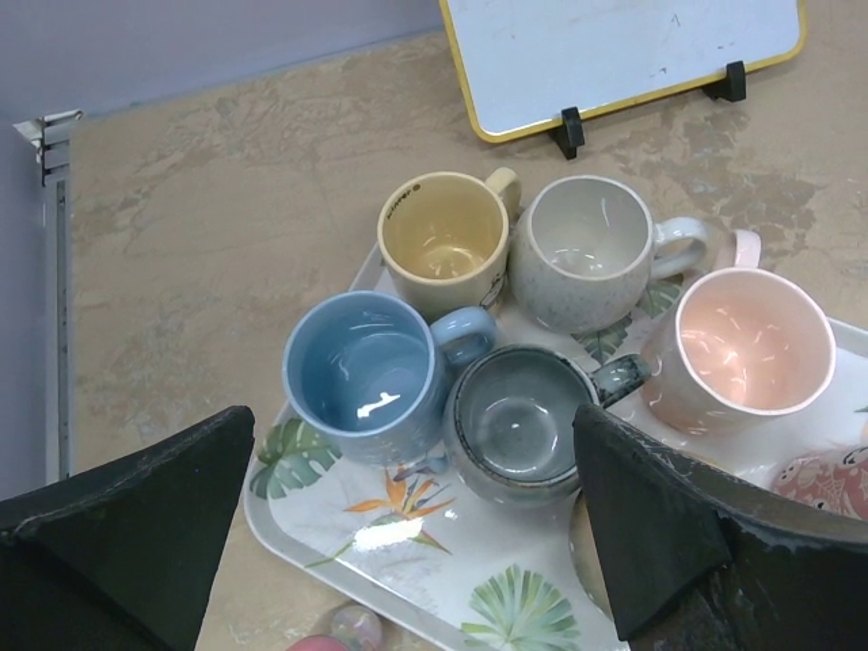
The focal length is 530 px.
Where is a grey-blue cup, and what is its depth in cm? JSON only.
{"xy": [513, 403], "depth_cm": 36.0}
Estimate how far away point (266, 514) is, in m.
0.36
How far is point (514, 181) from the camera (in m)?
0.35
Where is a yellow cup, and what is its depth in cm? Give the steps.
Position in the image: (444, 223)
Edge pixels: (446, 173), (454, 308)
Span in the image = √((454 - 446)² + (308 - 173)²) = 135 px
Real span ≈ 8.7 cm
Depth = focal length · real span / span in the image = 530 · 8.7 / 135 = 34.2 cm
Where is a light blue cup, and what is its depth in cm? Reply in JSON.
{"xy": [366, 365], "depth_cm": 38.0}
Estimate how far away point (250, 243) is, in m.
0.45
